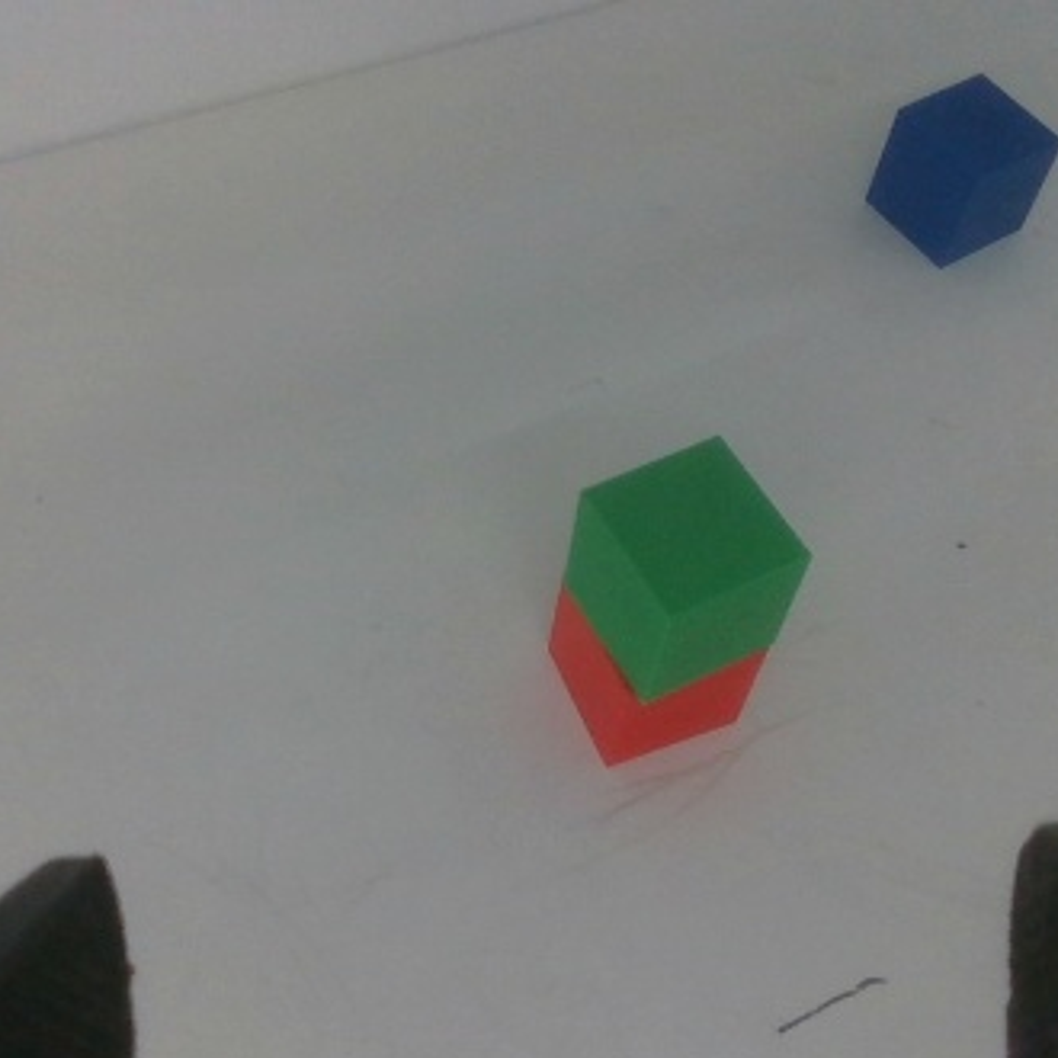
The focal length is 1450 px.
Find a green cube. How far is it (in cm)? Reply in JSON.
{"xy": [687, 556], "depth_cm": 40.6}
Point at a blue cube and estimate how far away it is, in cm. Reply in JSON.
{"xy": [966, 158], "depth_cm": 59.8}
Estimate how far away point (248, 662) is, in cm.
50.7
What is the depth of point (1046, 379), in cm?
60.1
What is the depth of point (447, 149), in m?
0.663
